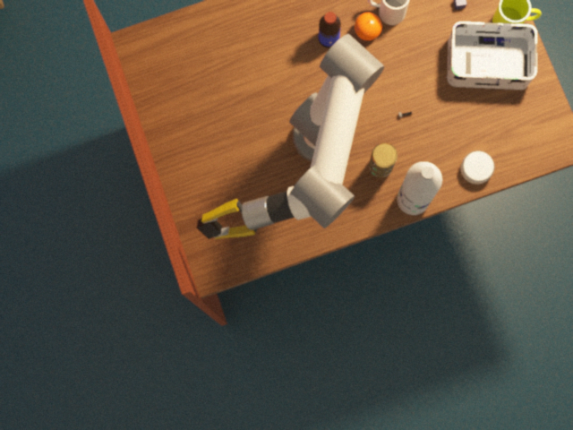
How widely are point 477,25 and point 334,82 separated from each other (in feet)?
1.82

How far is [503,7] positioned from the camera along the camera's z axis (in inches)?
103.34

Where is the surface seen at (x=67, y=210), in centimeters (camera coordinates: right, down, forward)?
(-78.8, -1.8, 340.9)

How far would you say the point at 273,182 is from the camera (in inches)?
100.49

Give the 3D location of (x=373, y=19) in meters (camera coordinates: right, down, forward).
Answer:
(0.236, -0.529, 2.562)

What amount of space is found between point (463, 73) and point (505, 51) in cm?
13.2

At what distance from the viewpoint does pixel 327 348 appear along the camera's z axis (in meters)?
3.30

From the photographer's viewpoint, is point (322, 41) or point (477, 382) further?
point (477, 382)

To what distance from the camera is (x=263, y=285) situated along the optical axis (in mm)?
3345

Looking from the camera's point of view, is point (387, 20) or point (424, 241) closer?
point (387, 20)

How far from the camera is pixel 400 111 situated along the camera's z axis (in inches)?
101.64

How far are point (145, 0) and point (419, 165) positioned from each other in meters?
1.67

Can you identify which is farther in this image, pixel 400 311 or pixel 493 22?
pixel 400 311

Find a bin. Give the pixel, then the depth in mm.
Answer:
(491, 55), 2602 mm

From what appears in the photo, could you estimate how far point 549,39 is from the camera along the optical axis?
11.453 ft

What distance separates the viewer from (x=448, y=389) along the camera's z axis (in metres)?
3.27

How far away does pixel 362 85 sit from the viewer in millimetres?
2186

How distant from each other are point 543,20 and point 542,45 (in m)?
0.96
